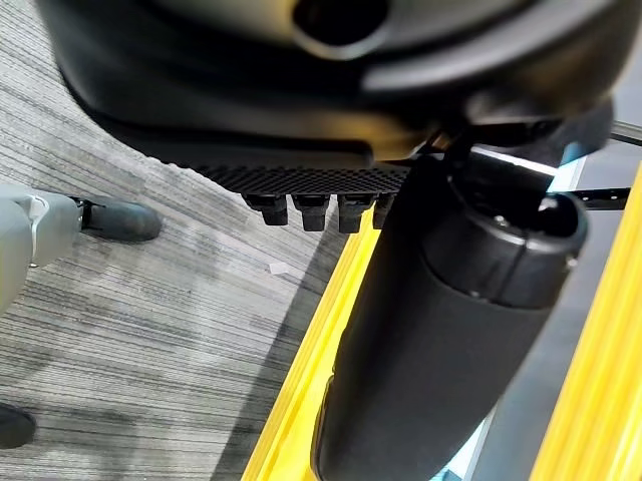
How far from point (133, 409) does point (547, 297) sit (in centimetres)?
74.0

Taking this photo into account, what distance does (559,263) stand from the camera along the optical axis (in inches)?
2.56

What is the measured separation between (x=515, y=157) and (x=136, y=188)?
627 mm

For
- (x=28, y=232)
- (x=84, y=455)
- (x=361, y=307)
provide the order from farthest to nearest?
(x=84, y=455), (x=28, y=232), (x=361, y=307)

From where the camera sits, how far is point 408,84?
51 mm

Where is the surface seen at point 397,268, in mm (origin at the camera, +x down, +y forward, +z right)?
(4, 80, 16)

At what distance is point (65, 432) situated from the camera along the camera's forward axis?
540 millimetres

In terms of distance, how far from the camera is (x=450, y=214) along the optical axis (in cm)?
6.6

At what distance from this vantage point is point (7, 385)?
0.488 m

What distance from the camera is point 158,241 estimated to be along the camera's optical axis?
575 mm

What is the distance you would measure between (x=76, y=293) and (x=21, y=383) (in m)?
0.168

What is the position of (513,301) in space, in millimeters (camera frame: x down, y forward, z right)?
(11, 71, 40)

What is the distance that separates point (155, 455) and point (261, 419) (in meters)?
0.223

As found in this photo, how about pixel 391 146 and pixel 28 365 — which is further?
pixel 28 365

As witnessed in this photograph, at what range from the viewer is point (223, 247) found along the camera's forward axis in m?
0.639

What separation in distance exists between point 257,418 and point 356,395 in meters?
0.755

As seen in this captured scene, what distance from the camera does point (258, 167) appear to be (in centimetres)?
8.1

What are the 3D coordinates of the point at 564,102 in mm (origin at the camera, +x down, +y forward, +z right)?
(-25, 51, 38)

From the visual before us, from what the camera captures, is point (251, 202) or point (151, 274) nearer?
point (251, 202)

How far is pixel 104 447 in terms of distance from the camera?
574 mm

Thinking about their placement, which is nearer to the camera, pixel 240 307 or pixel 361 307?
pixel 361 307

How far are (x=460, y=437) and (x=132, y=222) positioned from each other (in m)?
0.587

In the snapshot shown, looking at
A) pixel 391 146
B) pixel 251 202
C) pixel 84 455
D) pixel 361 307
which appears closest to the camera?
pixel 391 146
